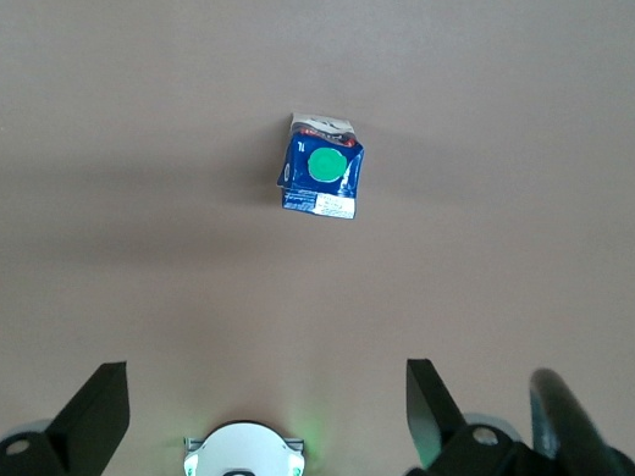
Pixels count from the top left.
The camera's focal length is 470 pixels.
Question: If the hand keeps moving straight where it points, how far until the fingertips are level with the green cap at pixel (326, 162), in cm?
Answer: 28.6 cm.

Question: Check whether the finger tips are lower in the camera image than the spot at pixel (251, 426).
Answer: No.

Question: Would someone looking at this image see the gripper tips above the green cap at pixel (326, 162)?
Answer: No.

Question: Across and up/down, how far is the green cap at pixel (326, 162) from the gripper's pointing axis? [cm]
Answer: 4.0 cm right, 5.8 cm up.

